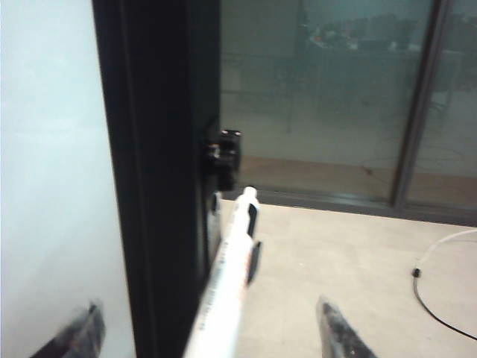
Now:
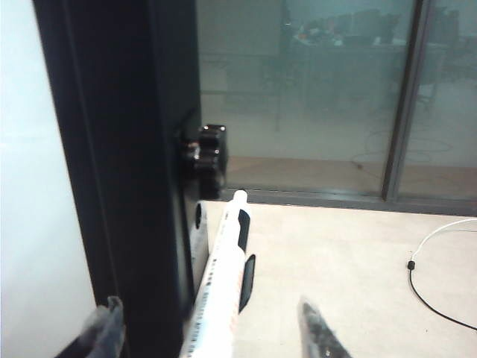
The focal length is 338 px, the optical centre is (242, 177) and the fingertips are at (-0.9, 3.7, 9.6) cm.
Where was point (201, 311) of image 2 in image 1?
[215, 282]
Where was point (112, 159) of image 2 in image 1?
[152, 154]
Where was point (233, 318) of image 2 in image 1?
[241, 290]
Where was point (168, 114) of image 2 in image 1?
[196, 120]
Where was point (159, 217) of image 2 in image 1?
[185, 202]
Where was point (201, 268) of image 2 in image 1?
[214, 250]
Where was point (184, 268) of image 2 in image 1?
[202, 246]
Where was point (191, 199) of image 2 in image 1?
[210, 190]
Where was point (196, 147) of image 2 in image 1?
[216, 148]
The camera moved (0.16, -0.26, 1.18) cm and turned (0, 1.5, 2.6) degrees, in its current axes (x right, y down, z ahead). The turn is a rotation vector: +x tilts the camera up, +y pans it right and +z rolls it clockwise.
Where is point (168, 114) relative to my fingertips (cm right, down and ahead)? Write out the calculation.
Same point in image 1: (196, 120)
Lens distortion: small
Without the rotation = (196, 120) rotated by (0, -1.5, -2.6) degrees = (184, 122)
Disparity in x = 184 − 168 = 16 px
Pixels from centre = 184 − 242 = -58 px
Depth = (focal length × move right − pixels from centre × move ahead) ÷ disparity = (338 × 0.16 − (-58) × 1.18) ÷ 16 = (54.08 − (-68.44)) ÷ 16 = 122.52 ÷ 16 = 7.7 cm
Right of the camera = (x − centre x) × depth ÷ focal length = (168 − 242) × 7.7 ÷ 338 = -1.7 cm
Down from the camera = (y − centre y) × depth ÷ focal length = (114 − 177) × 7.7 ÷ 338 = -1.4 cm
From the fingertips = (right, down, depth) − fingertips = (-1.7, -1.4, 7.7) − (-0.9, 3.7, 9.6) = (-0.8, -5.1, -1.9) cm
Would closing now pinch that exact spot? no
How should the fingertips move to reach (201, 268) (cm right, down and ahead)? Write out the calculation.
Same point in image 1: (214, 250)
Lens distortion: small, but the shift is too small to rely on once the turn is undone
Depth by eye ≈ 12.7 cm
Right of the camera = (x − centre x) × depth ÷ focal length = (201 − 242) × 12.7 ÷ 338 = -1.5 cm
Down from the camera = (y − centre y) × depth ÷ focal length = (268 − 177) × 12.7 ÷ 338 = 3.4 cm
From the fingertips = (right, down, depth) − fingertips = (-1.5, 3.4, 12.7) − (-0.9, 3.7, 9.6) = (-0.6, -0.3, 3.1) cm
Would closing now pinch that exact spot? no
